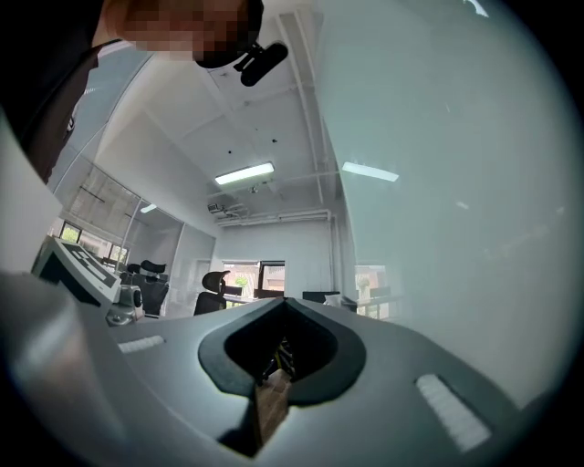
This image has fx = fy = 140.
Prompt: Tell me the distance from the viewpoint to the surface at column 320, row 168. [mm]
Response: About 2926 mm.

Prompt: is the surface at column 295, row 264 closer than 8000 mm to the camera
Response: yes

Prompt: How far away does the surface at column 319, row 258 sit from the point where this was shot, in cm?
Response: I'd say 335.8 cm.

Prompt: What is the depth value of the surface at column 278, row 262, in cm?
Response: Roughly 366.5 cm from the viewpoint.

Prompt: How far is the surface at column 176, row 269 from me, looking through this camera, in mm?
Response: 2827 mm.

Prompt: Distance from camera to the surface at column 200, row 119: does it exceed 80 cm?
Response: yes

